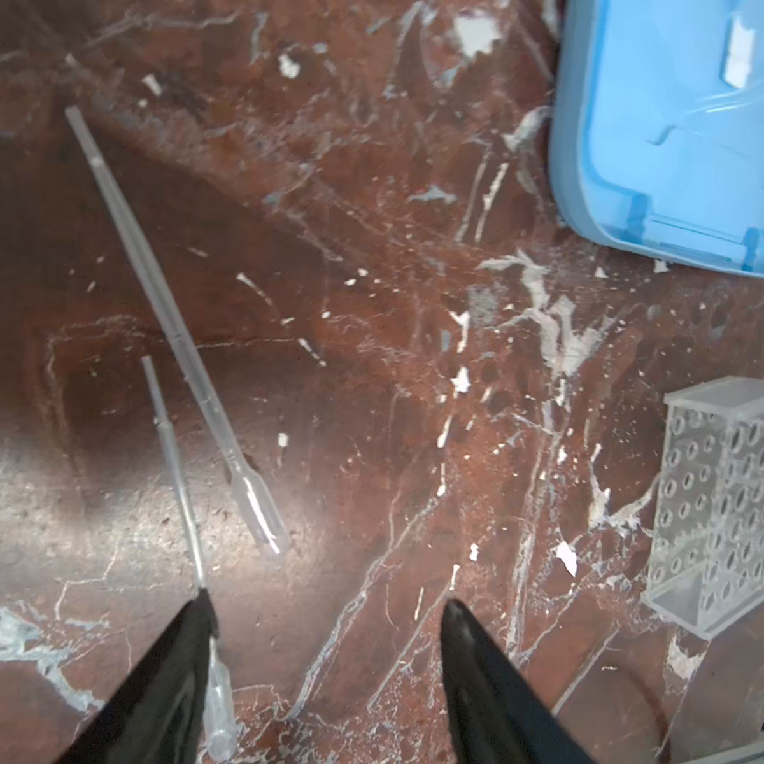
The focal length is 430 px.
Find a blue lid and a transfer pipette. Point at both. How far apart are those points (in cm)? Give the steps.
Blue lid: at (714, 97), depth: about 21.6 cm
Transfer pipette: at (256, 502), depth: about 15.6 cm
Gap in the image plane: about 28.3 cm
Depth gap = 21.6 - 15.6 = 6.0 cm
Total distance = sqrt(gap in the image plane^2 + depth gap^2) = sqrt(28.3^2 + 6.0^2) = 28.9 cm
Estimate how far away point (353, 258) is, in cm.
15.6
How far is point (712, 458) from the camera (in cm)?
23.6
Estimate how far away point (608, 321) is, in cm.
22.2
